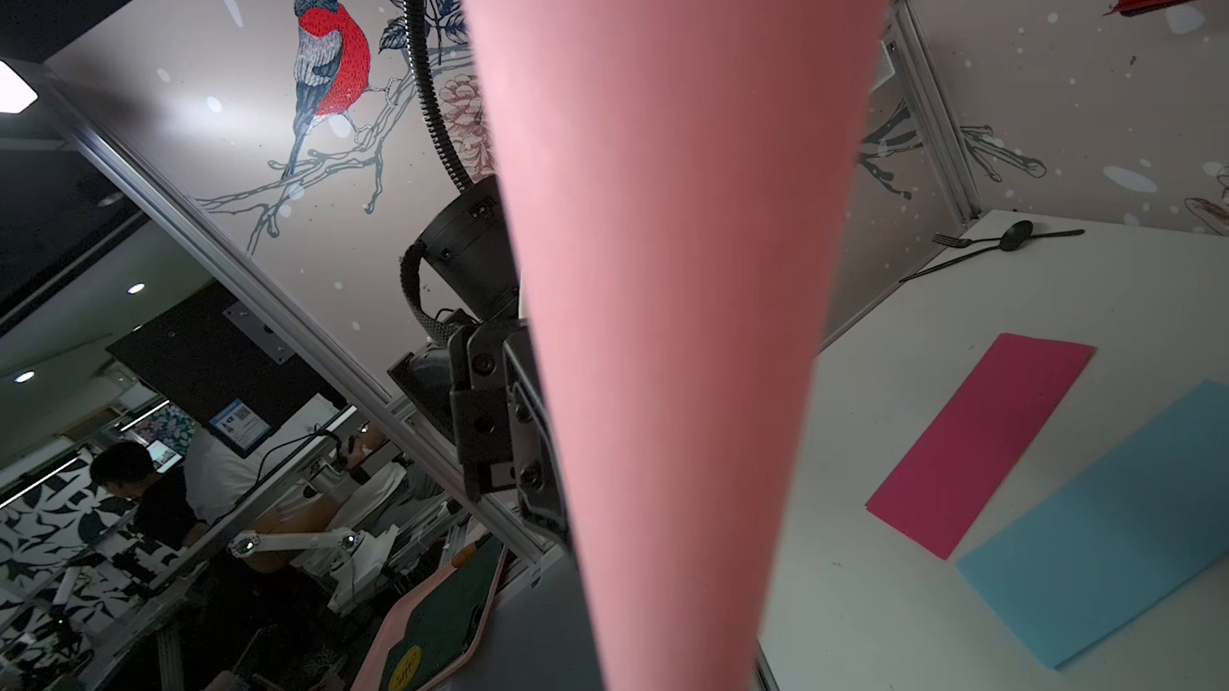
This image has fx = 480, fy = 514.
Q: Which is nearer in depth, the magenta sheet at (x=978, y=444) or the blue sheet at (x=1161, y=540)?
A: The blue sheet.
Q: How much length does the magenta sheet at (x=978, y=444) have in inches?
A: Approx. 11.6 in.
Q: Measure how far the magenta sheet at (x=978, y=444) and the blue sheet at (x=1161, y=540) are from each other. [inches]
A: Approx. 6.5 in.
